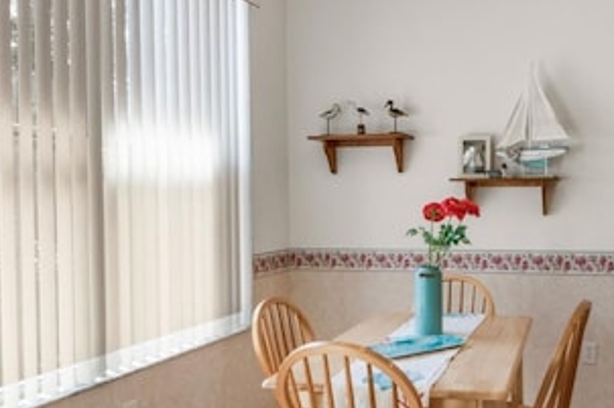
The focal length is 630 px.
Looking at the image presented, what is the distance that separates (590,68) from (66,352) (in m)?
2.62

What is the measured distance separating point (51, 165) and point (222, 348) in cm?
126

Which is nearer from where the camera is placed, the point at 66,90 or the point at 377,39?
the point at 66,90

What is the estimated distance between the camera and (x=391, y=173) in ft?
11.5

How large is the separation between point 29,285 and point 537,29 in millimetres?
2521

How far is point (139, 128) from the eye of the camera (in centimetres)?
275

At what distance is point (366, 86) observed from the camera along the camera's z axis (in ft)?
11.7

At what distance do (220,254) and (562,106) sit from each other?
1.87m

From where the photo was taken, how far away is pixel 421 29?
3408 mm

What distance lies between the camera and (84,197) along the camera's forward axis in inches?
97.7

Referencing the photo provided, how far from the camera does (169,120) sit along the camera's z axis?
2.92m

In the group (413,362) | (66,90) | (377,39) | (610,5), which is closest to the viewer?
(413,362)

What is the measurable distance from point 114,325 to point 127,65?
101 centimetres

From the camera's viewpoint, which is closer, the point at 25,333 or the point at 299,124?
the point at 25,333

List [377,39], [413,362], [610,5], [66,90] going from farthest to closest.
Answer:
[377,39] > [610,5] > [66,90] > [413,362]

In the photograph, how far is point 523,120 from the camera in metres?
3.05

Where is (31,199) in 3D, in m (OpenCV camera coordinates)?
(-0.86, -0.01, 2.27)

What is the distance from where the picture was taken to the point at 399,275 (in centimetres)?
349

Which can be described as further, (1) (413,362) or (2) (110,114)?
(2) (110,114)

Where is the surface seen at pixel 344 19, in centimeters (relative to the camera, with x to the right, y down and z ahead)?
(23, -104, 362)

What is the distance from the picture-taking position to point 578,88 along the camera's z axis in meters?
3.03

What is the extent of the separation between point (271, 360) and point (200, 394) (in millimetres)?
941

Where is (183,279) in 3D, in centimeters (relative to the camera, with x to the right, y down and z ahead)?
(-52, 34, 298)
